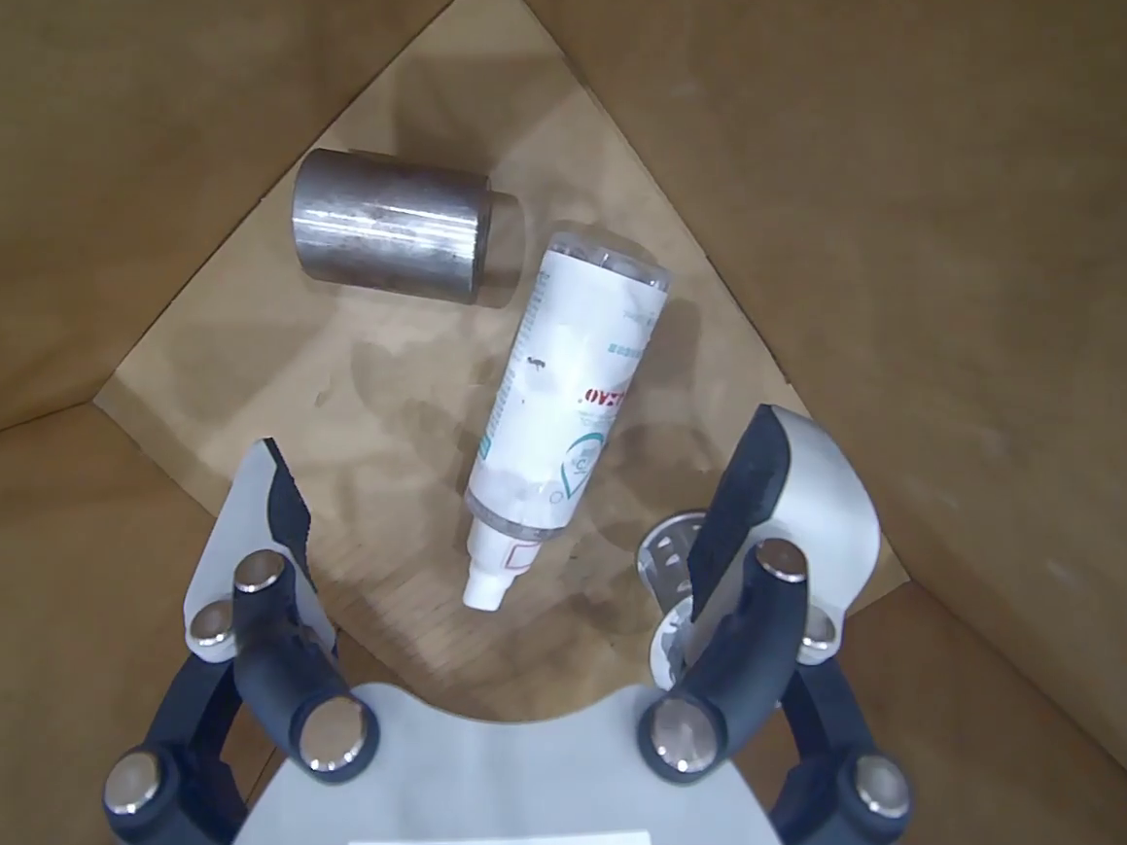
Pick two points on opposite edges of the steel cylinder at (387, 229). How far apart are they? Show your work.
True size ≈ 3.7 cm
Edge pixels: (378, 288), (399, 160)
Size in the image = √((399 - 378)² + (288 - 160)²) = 130 px
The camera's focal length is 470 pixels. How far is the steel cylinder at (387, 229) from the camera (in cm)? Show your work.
Distance from the camera = focal length × true size / size in the image = 470 × 3.7 / 130 = 13.4 cm
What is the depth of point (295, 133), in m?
0.14
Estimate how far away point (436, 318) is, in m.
0.17
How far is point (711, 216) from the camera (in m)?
0.14
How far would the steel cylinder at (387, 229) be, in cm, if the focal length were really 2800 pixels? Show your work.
Distance from the camera = focal length × true size / size in the image = 2800 × 3.7 / 130 = 79.7 cm
